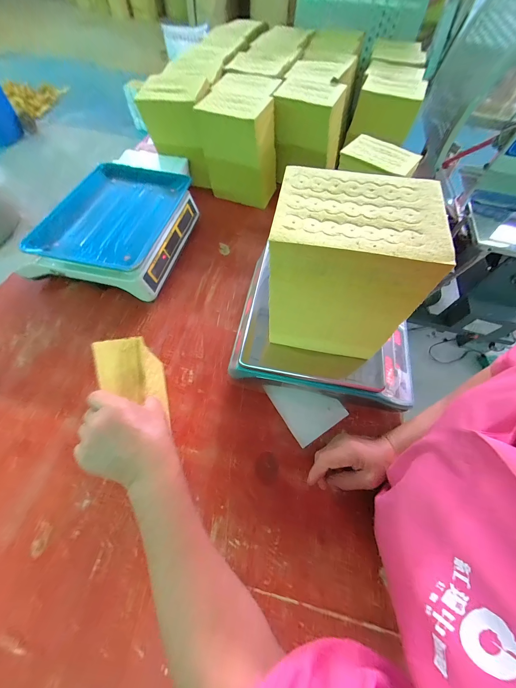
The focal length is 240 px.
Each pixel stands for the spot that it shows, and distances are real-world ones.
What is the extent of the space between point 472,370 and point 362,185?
173.1cm

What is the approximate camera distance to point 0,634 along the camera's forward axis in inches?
11.96

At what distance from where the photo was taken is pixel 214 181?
68.9 centimetres

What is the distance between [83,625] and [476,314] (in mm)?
1652

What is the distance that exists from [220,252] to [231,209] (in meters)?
0.157

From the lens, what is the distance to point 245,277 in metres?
0.578

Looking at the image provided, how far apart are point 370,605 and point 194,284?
0.632 metres

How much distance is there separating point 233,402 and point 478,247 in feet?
3.467

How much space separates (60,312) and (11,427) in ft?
0.775

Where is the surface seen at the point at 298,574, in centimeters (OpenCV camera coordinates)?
(5.7, 32.7, 34.2)

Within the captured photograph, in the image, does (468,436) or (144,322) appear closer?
(468,436)

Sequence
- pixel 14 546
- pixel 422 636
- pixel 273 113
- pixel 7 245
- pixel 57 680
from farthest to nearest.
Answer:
1. pixel 7 245
2. pixel 273 113
3. pixel 14 546
4. pixel 57 680
5. pixel 422 636

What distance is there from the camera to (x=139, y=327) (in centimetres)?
51.7

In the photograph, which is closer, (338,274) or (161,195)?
(338,274)

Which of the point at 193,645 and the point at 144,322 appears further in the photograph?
the point at 144,322

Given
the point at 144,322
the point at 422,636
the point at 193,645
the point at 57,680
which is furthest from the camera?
the point at 144,322

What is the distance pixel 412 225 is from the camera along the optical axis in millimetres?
226

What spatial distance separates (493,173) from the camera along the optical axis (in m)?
1.123

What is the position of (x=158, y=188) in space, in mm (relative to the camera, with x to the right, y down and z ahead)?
(-235, -369, 571)

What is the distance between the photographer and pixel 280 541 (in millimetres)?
361

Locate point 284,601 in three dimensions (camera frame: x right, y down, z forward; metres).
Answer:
(0.036, 0.351, 0.329)

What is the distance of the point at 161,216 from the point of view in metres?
0.545

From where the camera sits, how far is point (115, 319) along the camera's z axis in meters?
0.521
